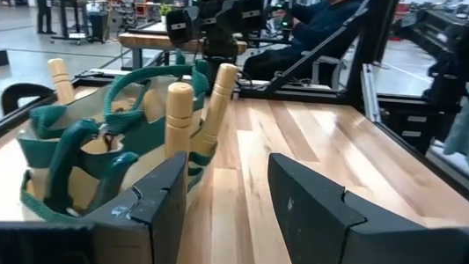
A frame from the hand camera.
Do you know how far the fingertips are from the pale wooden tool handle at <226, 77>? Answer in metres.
0.161
